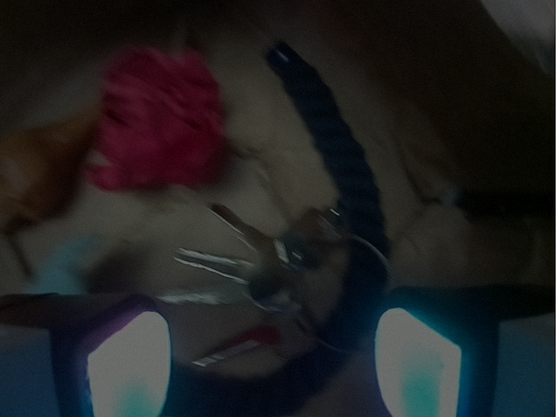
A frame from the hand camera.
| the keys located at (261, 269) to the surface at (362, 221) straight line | 2.1 in |
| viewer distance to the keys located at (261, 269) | 5.1 in |
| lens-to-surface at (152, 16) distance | 5.3 in |
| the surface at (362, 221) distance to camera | 5.3 in |
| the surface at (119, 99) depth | 3.9 in |
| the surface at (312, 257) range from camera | 5.2 in |
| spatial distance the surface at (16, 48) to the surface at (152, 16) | 2.5 in |
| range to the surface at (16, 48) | 4.3 in |
